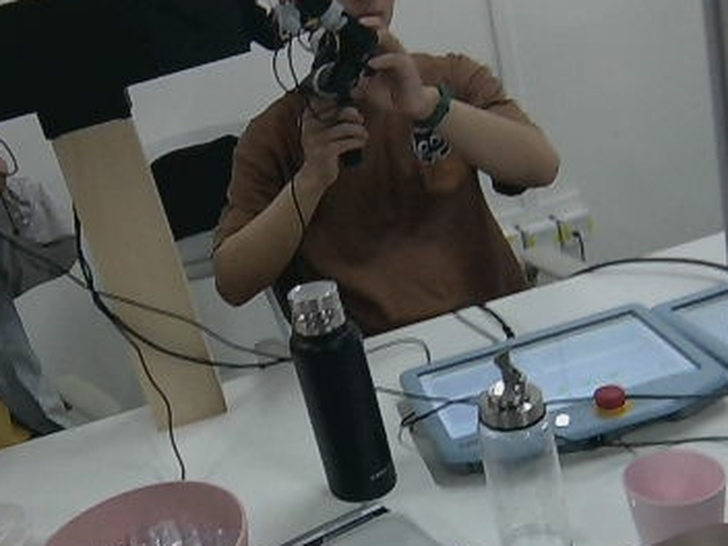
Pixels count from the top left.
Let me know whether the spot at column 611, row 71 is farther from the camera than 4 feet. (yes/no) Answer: yes
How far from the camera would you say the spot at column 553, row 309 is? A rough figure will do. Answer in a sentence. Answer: Along the camera's viewing axis, the spot at column 553, row 309 is 4 feet out.
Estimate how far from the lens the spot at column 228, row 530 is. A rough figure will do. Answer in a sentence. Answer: The spot at column 228, row 530 is at a depth of 3 feet.
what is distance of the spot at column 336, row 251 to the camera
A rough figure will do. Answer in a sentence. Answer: The distance between the lens and the spot at column 336, row 251 is 5 feet.
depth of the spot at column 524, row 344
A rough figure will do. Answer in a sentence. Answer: Relative to the camera, the spot at column 524, row 344 sits at a depth of 4 feet.
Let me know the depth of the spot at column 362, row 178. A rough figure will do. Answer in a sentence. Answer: The spot at column 362, row 178 sits 5 feet from the camera.
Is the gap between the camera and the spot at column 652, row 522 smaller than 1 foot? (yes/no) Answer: no
